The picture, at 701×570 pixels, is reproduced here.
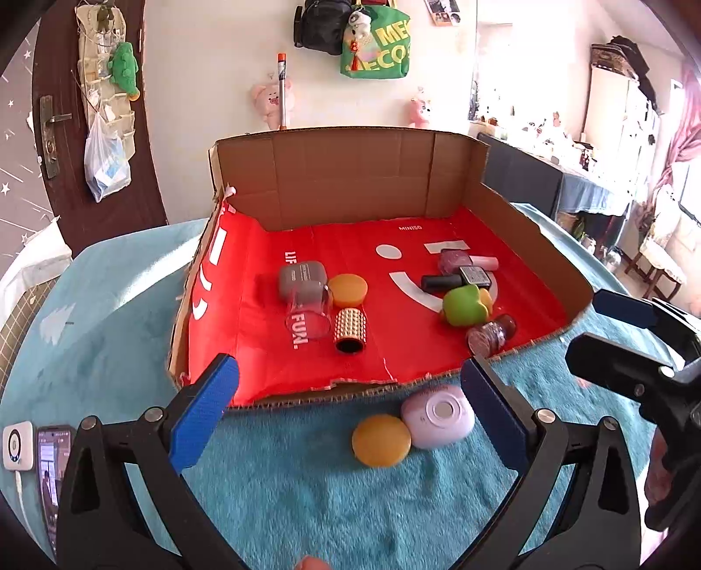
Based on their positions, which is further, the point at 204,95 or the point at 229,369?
the point at 204,95

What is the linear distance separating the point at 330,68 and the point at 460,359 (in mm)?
1331

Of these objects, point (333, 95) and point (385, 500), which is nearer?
point (385, 500)

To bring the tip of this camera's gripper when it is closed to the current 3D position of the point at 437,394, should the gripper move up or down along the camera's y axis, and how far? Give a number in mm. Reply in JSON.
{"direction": "down", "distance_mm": 45}

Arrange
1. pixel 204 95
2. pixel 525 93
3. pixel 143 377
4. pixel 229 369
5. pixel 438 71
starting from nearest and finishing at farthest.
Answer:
1. pixel 229 369
2. pixel 143 377
3. pixel 204 95
4. pixel 438 71
5. pixel 525 93

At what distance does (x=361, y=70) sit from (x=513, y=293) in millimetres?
1143

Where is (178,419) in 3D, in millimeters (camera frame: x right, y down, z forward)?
(-51, 42, 62)

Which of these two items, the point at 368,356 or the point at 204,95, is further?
the point at 204,95

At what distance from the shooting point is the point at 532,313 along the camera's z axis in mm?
251

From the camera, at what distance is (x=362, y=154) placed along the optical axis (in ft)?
1.049

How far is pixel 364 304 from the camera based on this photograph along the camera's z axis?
259 mm

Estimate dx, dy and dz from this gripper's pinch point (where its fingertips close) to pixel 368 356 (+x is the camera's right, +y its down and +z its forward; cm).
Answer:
(1.7, 2.7, 8.4)

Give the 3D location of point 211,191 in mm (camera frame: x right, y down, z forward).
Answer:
(-724, -468, 1253)

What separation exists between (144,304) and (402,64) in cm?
131.8

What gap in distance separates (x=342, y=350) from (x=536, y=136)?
1.866m

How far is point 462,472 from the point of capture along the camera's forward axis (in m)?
0.140

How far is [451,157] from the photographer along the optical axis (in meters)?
0.340

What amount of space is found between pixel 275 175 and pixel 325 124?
107.7 cm

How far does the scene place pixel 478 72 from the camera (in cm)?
109.4

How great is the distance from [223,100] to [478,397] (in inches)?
55.19

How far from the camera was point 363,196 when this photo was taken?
1.180 feet

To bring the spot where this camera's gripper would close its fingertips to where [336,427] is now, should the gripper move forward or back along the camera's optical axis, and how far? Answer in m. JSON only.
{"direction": "forward", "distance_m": 0.041}

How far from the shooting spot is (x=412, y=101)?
3.789 feet

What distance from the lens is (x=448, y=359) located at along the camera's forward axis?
0.213m

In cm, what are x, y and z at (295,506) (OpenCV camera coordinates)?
(-3.4, 14.3, 12.4)

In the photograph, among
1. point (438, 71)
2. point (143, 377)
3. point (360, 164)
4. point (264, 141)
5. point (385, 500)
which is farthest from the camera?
point (438, 71)

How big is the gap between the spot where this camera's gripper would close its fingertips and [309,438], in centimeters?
8.6
